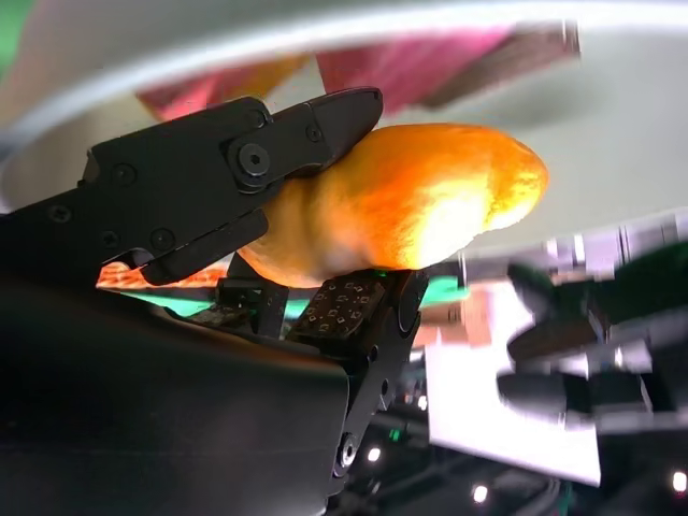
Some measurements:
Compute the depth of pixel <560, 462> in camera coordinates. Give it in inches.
roughly 87.7 in
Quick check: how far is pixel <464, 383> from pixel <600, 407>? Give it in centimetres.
roughly 266.9 cm
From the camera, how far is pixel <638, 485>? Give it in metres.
roughly 4.581 m
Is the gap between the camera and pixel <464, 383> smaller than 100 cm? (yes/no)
no
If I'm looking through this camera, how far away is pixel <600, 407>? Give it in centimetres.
roughly 23.1 cm
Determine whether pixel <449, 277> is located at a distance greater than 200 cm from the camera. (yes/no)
no
